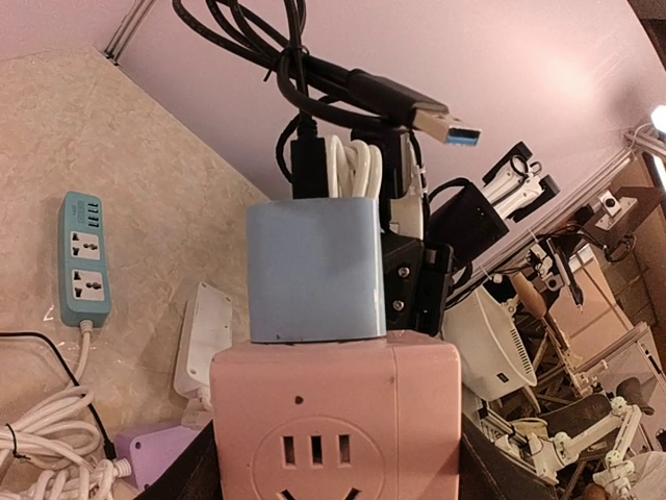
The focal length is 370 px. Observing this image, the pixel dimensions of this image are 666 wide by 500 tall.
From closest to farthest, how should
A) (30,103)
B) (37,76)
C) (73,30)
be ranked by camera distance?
(30,103) → (37,76) → (73,30)

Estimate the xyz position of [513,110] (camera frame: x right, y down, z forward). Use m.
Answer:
(0.384, -0.298, 0.685)

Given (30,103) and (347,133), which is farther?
(347,133)

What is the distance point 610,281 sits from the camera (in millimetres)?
3811

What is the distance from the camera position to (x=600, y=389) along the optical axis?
8.664ft

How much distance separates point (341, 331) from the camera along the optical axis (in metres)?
0.092

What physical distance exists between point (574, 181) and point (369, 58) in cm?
55.5

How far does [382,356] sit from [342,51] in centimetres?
72.3

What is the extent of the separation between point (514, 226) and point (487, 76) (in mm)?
356

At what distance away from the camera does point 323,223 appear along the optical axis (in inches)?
3.86

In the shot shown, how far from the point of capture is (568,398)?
2787 millimetres

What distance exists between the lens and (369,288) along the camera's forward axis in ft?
0.310

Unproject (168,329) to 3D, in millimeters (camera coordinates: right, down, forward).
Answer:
(-190, 90, 386)

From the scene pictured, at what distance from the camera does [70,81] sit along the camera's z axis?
19.04 inches

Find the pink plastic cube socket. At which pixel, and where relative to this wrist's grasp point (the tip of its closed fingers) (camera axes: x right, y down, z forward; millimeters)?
(333, 427), offset (-1, -12, -20)

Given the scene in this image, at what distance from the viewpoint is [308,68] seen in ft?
0.386

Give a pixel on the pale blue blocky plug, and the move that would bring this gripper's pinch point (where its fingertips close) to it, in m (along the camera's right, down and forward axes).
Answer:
[313, 269], offset (-0.007, -0.046, 0.001)

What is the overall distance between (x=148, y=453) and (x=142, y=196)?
36.8 cm

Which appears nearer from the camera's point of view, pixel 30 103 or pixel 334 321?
pixel 334 321
